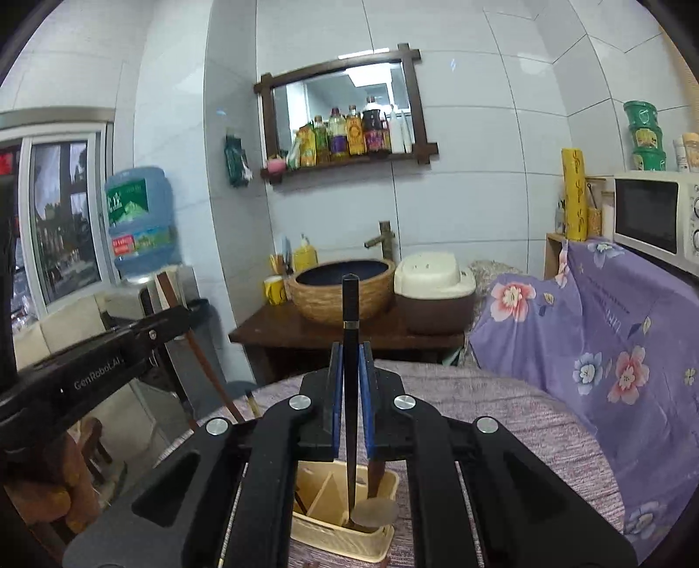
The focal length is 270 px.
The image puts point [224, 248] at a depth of 905 millimetres.
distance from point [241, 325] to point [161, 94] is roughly 1076 millimetres
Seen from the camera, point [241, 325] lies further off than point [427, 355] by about 195 millimetres.
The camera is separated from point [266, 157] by 1107 millimetres.
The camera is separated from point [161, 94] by 721 millimetres.
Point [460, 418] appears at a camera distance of 408 millimetres.
